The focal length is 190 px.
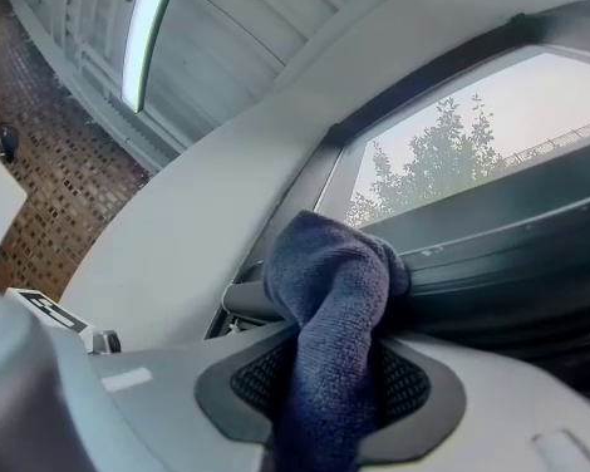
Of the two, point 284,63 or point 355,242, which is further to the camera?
point 284,63

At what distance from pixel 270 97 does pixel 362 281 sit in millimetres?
829

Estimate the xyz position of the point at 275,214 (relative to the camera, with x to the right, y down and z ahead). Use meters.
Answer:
(-0.051, -0.056, 0.493)

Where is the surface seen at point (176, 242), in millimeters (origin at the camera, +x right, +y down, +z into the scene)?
(-247, 15, 377)

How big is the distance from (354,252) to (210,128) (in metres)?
1.852

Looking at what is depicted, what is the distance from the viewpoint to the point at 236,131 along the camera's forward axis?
0.534 meters

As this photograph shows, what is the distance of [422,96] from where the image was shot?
1.669ft

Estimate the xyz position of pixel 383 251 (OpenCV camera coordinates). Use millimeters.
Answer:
(48, 9, 97)

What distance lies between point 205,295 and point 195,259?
0.078m

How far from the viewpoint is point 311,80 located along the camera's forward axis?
69.1cm

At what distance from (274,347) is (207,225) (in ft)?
1.316

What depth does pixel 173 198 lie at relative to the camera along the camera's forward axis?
392 mm

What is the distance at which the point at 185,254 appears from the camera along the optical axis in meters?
0.382

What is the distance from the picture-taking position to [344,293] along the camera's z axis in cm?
8.7

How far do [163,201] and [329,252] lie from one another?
0.417 m

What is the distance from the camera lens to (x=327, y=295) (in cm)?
9.5

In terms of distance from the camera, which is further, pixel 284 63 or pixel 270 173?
pixel 284 63

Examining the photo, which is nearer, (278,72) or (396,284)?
(396,284)

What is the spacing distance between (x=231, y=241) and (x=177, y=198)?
153 millimetres

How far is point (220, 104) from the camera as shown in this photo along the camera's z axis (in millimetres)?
1276

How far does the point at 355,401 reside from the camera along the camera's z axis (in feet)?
0.225

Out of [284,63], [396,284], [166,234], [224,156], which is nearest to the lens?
[396,284]

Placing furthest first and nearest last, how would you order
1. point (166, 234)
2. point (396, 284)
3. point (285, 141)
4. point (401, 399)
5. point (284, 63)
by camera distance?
point (284, 63), point (285, 141), point (166, 234), point (396, 284), point (401, 399)
